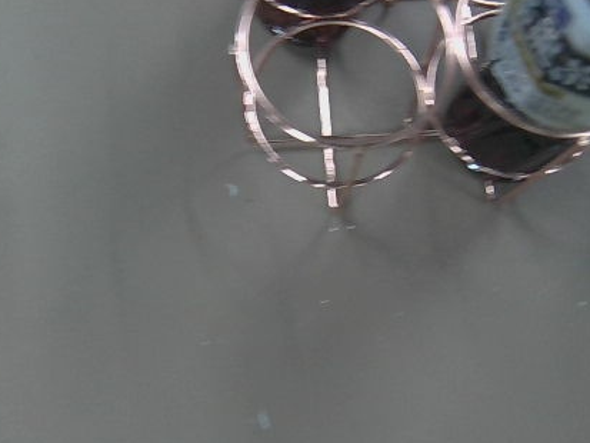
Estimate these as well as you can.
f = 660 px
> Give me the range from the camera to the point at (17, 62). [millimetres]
About 387 mm from the camera.
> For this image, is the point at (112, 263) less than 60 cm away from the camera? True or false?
True.
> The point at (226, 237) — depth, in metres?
0.368 m or so.
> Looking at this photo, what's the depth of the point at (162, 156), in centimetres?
It's 37.7 cm away.
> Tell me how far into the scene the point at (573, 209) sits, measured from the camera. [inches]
That's 14.8 in.
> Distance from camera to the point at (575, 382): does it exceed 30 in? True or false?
False.
